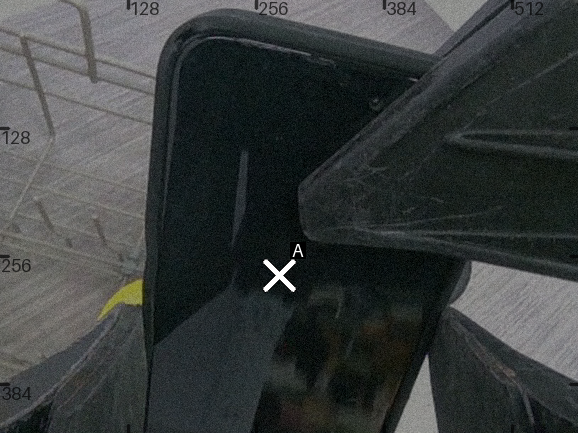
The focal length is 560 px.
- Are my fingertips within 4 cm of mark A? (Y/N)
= Y
